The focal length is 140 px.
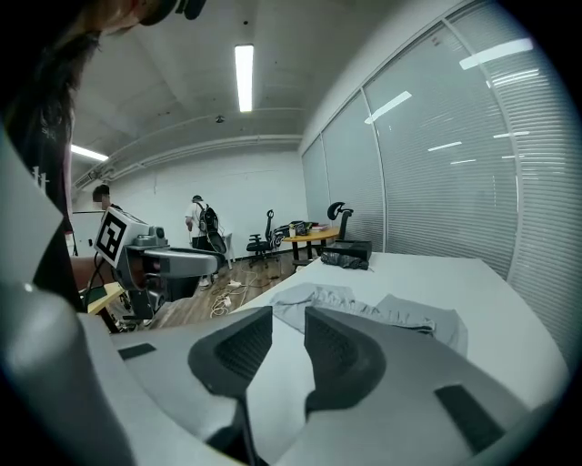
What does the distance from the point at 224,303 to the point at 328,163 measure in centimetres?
251.3

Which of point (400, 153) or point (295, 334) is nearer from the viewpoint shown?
point (295, 334)

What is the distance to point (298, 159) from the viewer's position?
3.078 meters

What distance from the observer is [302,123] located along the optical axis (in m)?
2.523

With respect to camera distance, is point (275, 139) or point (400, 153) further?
point (275, 139)

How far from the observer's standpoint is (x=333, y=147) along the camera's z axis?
1781mm

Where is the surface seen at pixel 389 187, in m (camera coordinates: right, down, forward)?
(0.905, -0.473, 1.083)

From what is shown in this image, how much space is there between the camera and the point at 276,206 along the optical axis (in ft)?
10.251

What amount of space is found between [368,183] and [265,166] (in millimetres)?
2418

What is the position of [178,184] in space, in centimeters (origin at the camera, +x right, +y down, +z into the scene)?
(-263.9, -124.9, 255.7)

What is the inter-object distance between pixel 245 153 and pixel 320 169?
1.834 m

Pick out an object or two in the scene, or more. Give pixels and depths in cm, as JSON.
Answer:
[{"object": "pants", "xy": [383, 308], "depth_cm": 33.5}]

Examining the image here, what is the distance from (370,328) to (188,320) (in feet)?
6.132

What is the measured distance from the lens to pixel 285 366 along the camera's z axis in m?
0.224

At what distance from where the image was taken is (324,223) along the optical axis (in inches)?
99.35

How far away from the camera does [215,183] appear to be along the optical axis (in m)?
2.763

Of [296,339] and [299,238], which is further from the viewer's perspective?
[299,238]

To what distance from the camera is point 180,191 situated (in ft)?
8.501
